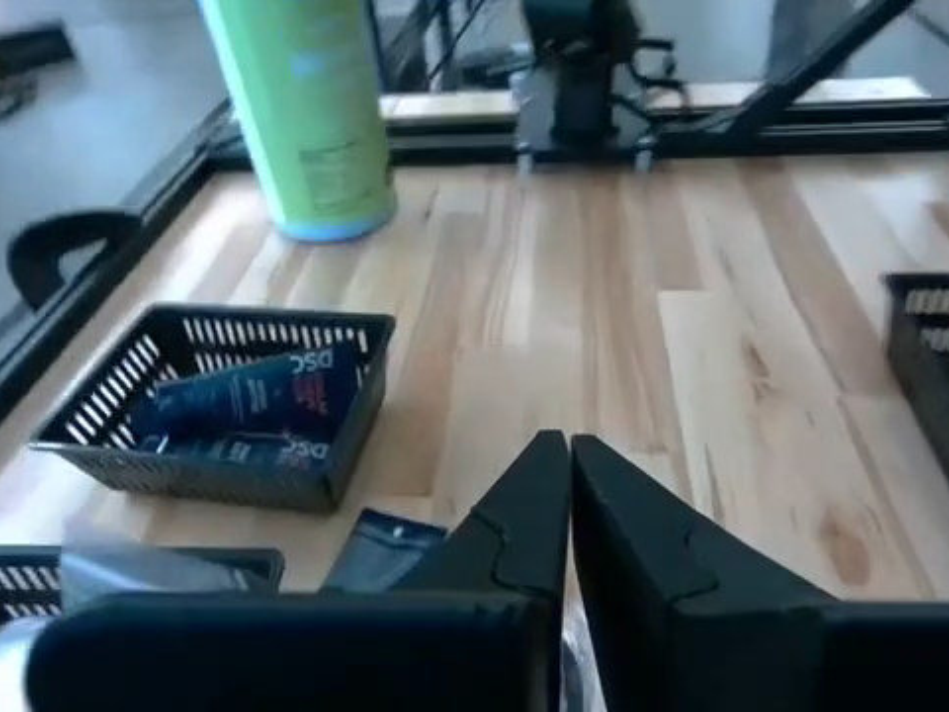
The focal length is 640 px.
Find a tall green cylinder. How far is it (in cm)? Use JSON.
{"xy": [291, 42], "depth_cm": 41.9}
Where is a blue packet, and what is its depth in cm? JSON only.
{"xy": [287, 394], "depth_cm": 34.5}
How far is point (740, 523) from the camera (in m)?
0.306
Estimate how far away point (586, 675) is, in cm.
25.8
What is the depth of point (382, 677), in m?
0.035
